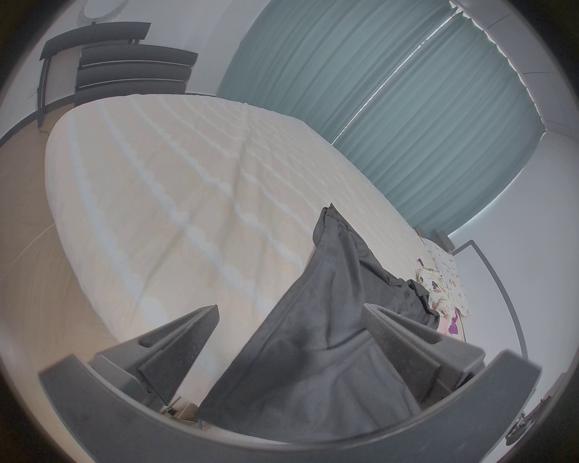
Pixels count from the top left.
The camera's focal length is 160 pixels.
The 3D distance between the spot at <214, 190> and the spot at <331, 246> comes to 20 cm.
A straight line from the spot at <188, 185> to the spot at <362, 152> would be 164 cm long.
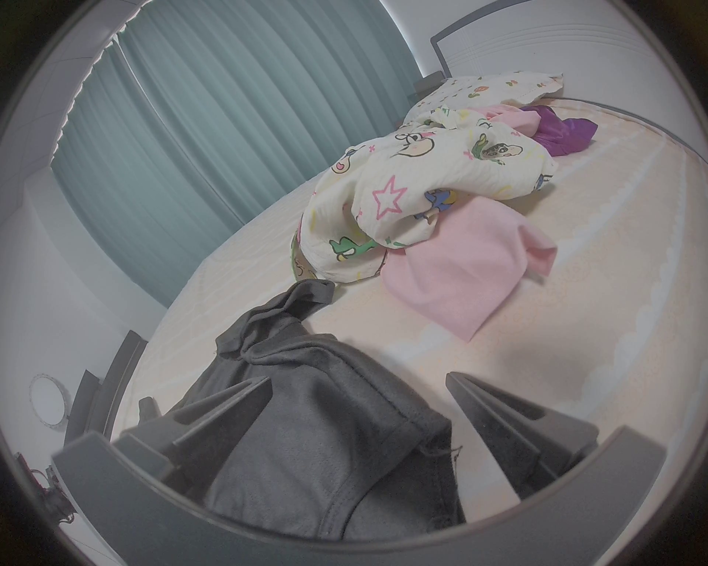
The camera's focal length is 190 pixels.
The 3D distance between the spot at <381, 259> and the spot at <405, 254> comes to 2 cm.
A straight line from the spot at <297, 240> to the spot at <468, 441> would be 18 cm long.
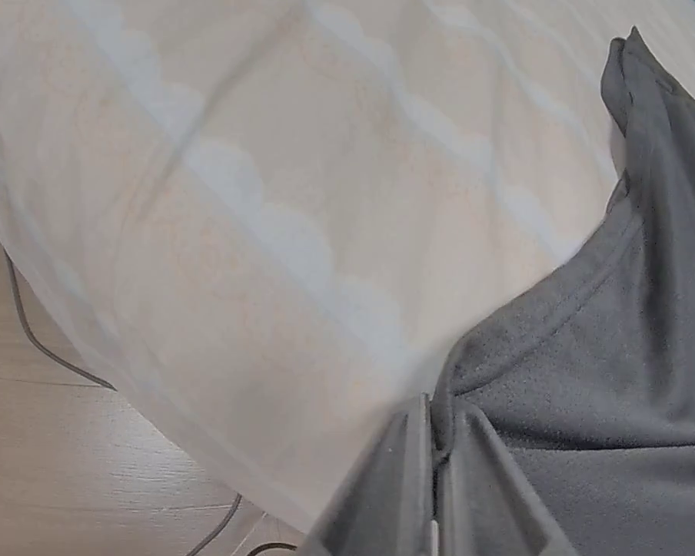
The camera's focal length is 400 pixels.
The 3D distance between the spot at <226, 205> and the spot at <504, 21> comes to 20 cm.
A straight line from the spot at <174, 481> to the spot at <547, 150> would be 50 cm long.
